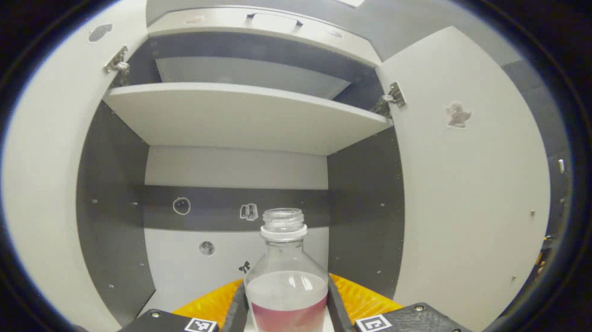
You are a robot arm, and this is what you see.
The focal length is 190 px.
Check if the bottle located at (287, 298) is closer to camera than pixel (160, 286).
yes
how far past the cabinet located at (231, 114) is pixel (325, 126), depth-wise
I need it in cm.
6.6 cm
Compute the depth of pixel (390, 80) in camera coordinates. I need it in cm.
34.1 cm
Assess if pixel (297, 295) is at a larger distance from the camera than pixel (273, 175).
no
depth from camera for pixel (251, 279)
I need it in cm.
10.7 cm
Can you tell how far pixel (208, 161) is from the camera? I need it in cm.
42.1 cm
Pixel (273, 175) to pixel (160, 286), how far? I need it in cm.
44.7 cm
